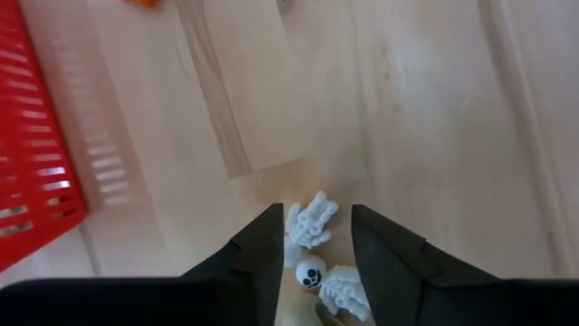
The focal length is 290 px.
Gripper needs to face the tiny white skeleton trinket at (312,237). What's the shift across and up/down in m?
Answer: 0.002 metres left, then 0.015 metres down.
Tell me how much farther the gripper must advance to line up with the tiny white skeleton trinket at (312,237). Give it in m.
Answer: About 0.009 metres.
